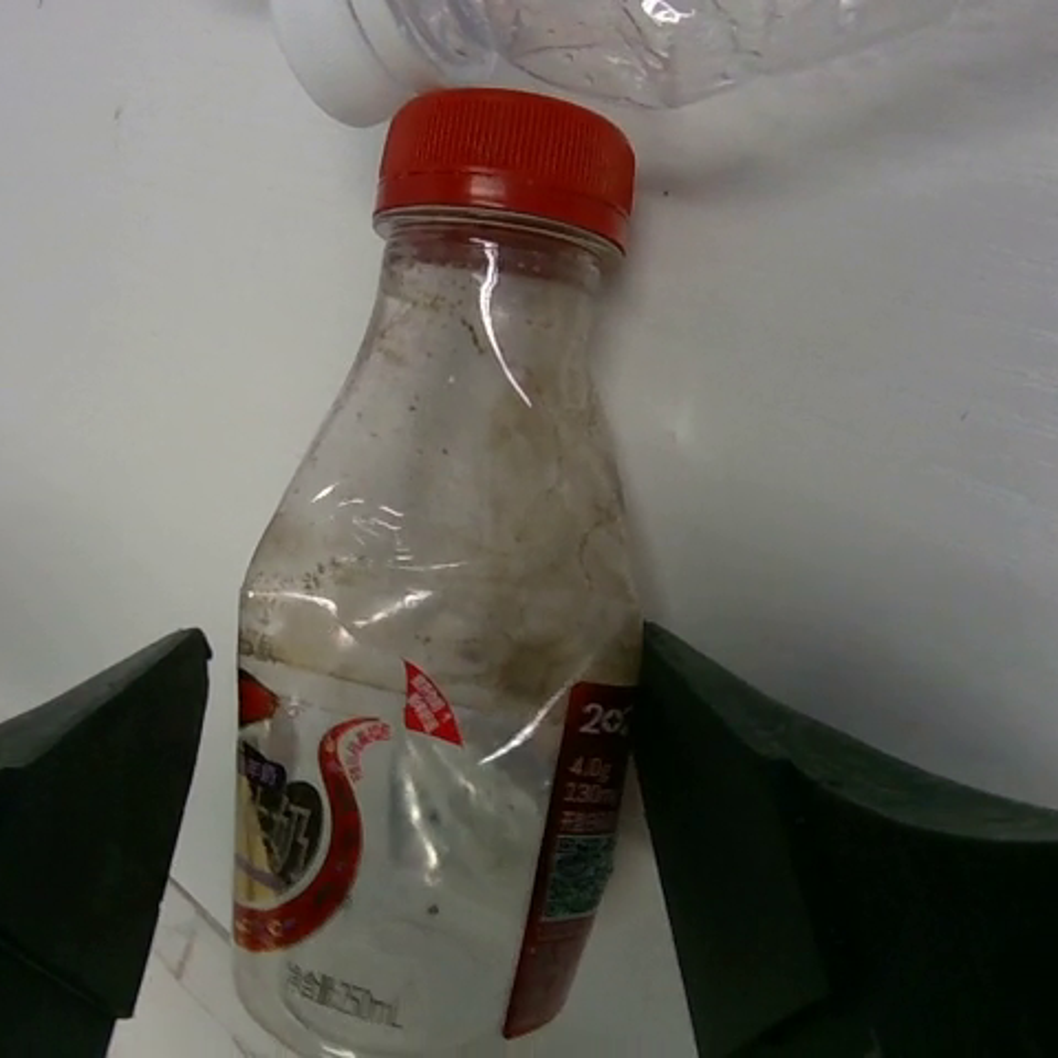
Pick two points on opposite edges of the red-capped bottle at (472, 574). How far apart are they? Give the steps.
Actual size ~ 5.7 cm
Edges: (248, 569), (634, 578)
Size in the image = sqrt((634 - 248)**2 + (578 - 569)**2) = 386 px
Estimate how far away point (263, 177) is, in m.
0.200
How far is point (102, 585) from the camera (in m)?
0.246
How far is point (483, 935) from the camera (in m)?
0.114
